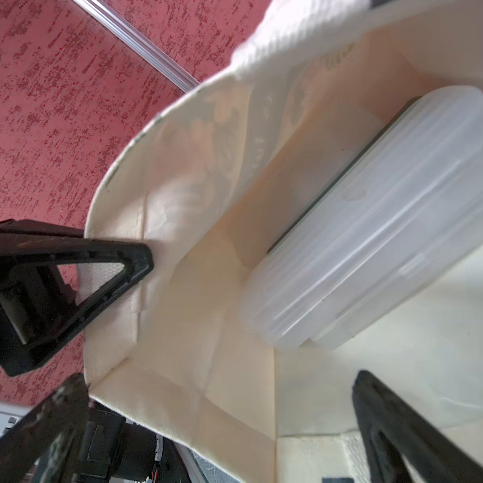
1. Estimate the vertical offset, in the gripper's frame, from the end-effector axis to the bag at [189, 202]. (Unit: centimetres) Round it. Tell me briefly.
4 cm up in the wrist view.
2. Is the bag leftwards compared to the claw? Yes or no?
yes
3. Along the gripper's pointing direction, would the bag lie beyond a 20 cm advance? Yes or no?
no
